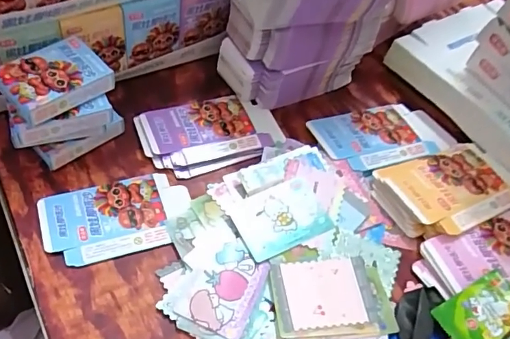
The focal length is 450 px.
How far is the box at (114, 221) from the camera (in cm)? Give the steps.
Opposite edges: (41, 237), (190, 202)
Real span ~ 15.2 cm
Apparent span = sqrt((190 - 41)**2 + (237 - 202)**2) = 153 px
Depth = focal length * real span / apparent span = 450 * 15.2 / 153 = 44.7 cm
